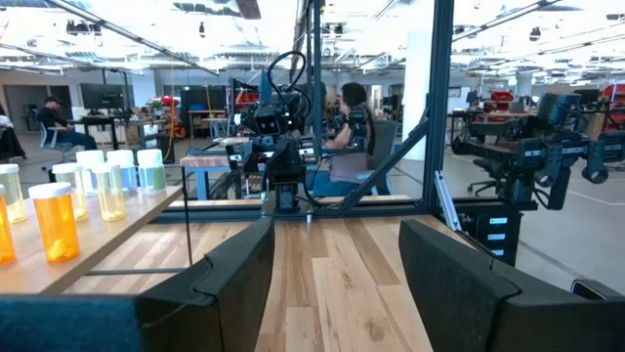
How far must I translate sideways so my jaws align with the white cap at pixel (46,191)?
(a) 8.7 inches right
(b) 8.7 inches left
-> b
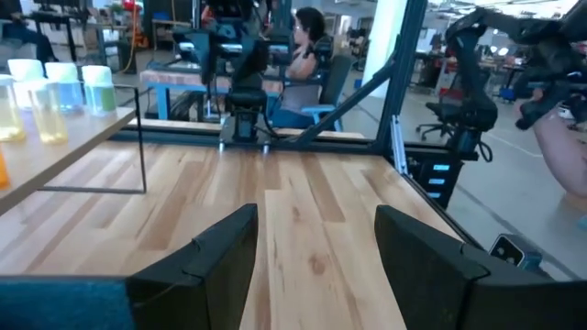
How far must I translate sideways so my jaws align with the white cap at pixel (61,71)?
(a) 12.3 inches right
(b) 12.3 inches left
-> b
